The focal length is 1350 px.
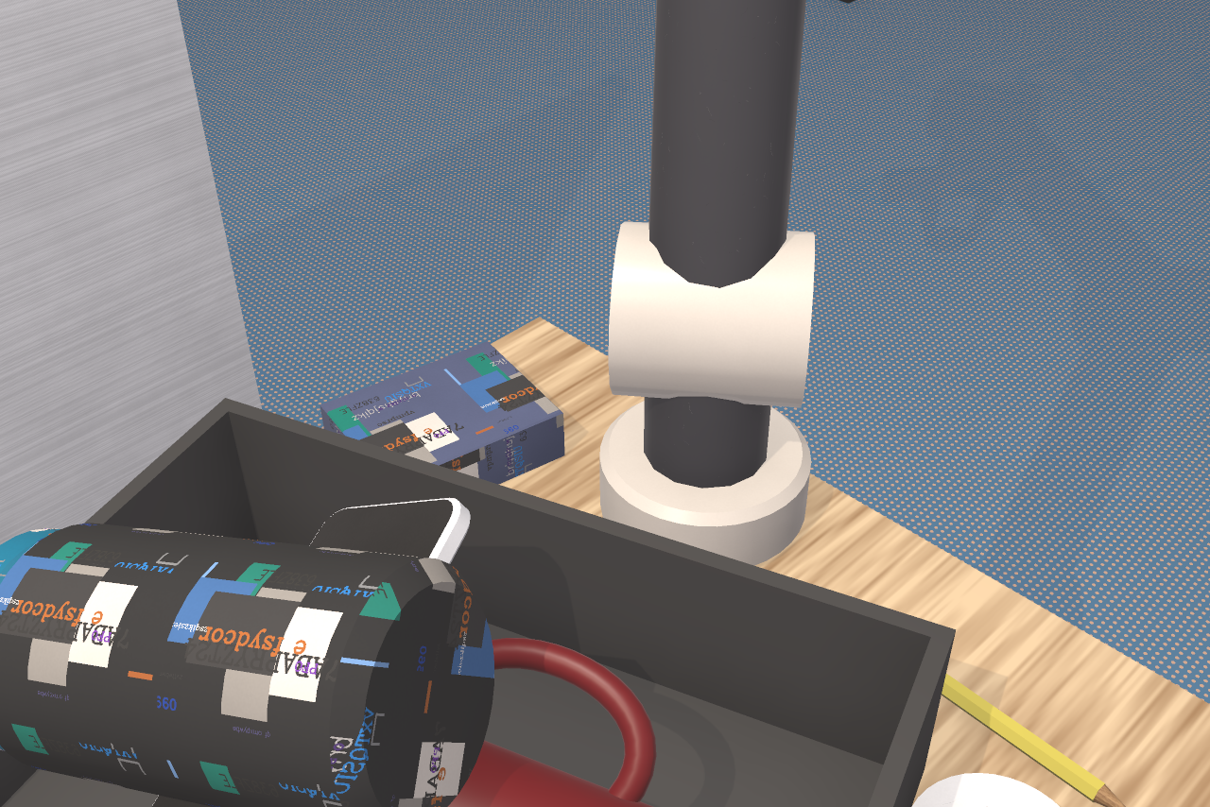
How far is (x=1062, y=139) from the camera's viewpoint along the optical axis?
226.2cm

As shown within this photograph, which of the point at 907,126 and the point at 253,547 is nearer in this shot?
the point at 253,547

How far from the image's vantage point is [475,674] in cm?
38.8

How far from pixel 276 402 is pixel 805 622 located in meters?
1.338

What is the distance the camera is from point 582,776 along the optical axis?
48.8 cm

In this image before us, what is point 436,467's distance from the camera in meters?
0.513

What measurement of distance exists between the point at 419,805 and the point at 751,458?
0.797 ft

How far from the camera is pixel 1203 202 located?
2092 millimetres

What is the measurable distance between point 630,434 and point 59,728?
0.279m

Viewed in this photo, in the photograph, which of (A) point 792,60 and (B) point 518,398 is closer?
(A) point 792,60

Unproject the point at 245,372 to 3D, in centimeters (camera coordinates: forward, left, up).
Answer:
(106.7, 28.5, 2.4)

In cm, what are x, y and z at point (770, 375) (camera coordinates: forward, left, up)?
(51.4, -6.3, 1.1)

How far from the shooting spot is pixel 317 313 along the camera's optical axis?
186.7 cm

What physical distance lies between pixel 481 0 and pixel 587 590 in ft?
8.003

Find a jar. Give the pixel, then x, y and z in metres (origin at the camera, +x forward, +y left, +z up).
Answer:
(241, 668), at (0.350, 0.095, -0.069)

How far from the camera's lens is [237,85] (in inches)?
96.43

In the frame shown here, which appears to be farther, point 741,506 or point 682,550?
point 741,506

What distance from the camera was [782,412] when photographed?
168.7cm
